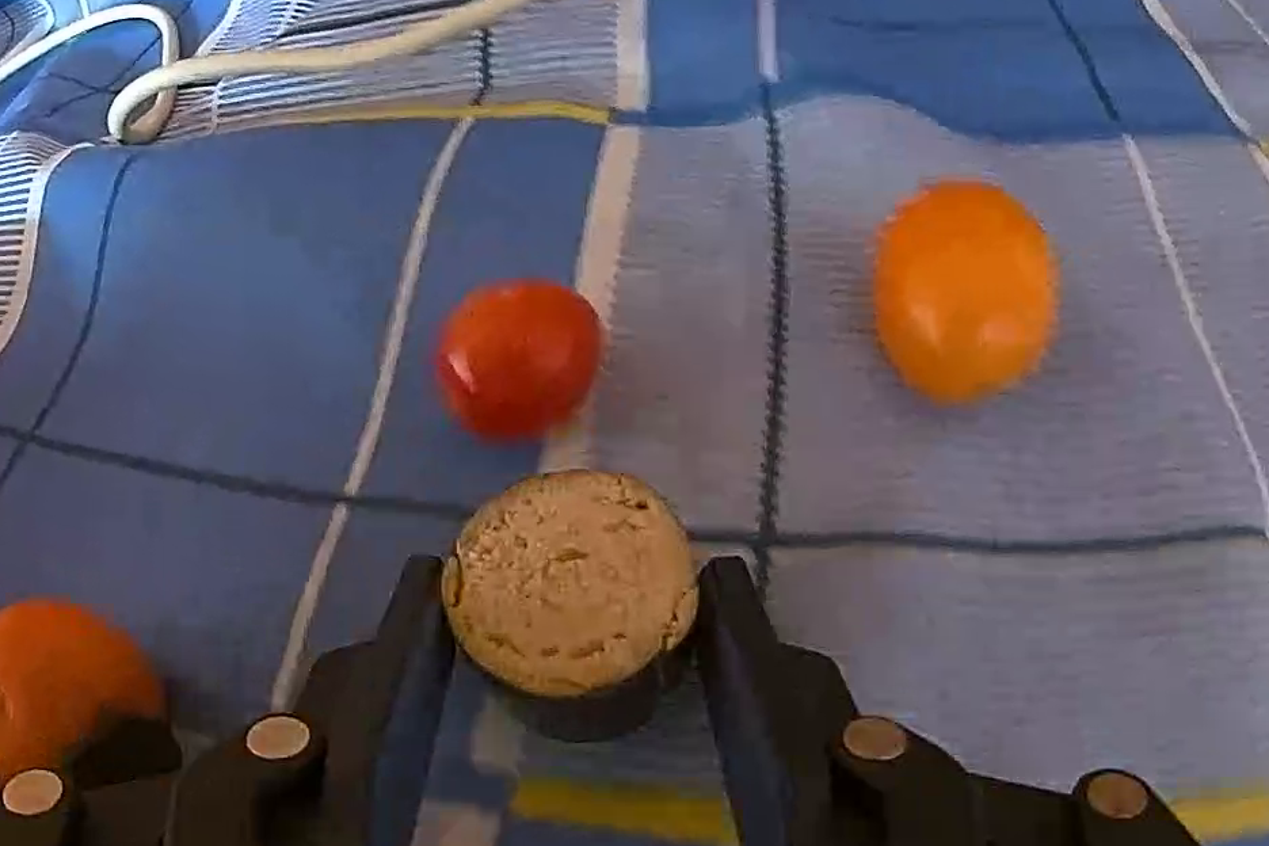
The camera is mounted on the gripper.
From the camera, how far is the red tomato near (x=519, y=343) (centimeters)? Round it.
approx. 14 cm
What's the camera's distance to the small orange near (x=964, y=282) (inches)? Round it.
approx. 5 in
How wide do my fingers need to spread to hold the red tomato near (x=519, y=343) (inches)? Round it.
approx. 1 in
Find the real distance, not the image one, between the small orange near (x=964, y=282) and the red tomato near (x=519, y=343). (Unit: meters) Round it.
approx. 0.07 m
